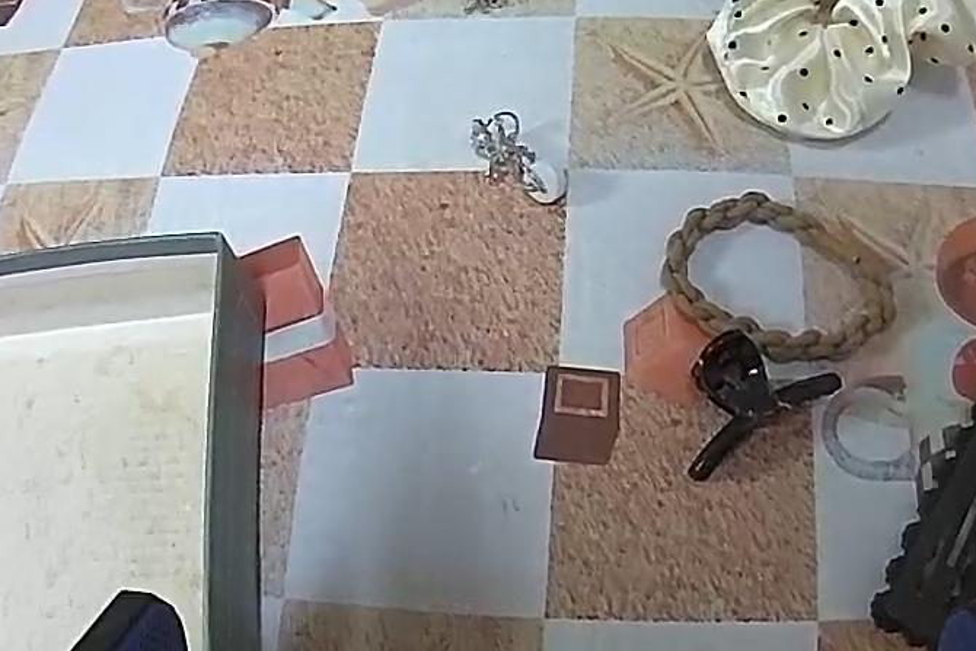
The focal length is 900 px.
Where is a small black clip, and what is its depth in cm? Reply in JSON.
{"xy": [730, 367], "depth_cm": 22.1}
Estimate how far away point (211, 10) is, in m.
0.30
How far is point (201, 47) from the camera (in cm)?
29.5
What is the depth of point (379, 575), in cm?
21.8
